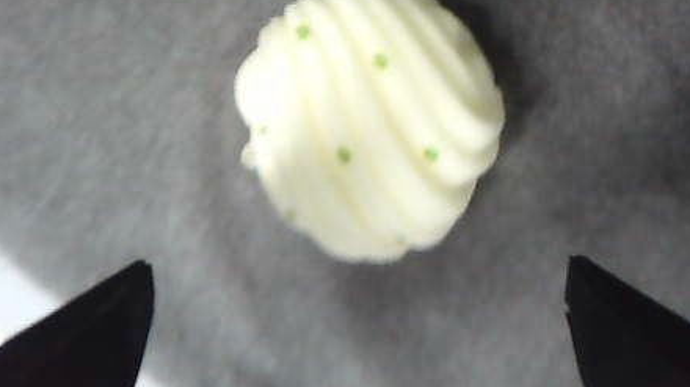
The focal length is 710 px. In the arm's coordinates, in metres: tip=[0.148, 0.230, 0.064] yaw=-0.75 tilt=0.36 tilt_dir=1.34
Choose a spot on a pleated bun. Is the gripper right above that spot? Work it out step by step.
Pleated bun: pixel (370, 118)
Going straight down, the gripper lands at: (379, 258)
Gap right in the picture ≈ 0.000 m
Gap up in the picture ≈ 0.028 m
Picture right, in the arm's axes = (cos(yaw), sin(yaw)) = (cos(-0.75), sin(-0.75)) = (0.732, -0.682)
Picture up, in the arm's axes = (-sin(yaw), cos(yaw)) = (0.682, 0.732)
Move = gap right * picture right + gap up * picture up = 0.000 * (0.732, -0.682) + 0.028 * (0.682, 0.732) = (0.019, 0.020) m
New position = tip + move = (0.148, 0.230) + (0.019, 0.020) = (0.167, 0.250) m
Distance to move = sqrt(0.019^2 + 0.020^2) = 0.028 m
Lined up (within 0.02 m)? 0.028 >= 0.02, so no
